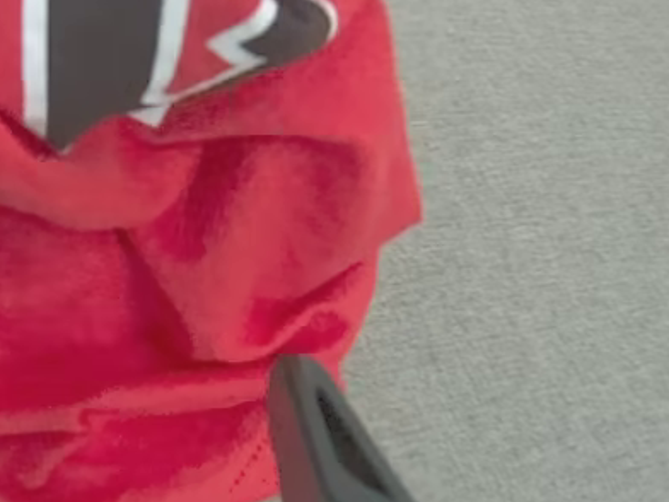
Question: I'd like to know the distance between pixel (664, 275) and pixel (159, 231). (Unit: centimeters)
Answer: Somewhere around 18.0 cm.

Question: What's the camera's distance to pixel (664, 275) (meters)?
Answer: Approximately 0.269 m.

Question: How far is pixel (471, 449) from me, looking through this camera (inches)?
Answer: 8.0 in from the camera.

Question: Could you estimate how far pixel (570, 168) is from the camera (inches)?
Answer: Maybe 10.7 in.

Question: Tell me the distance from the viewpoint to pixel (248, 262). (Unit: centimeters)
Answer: It's roughly 13.8 cm from the lens.

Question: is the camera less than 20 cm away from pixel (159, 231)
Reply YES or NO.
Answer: YES

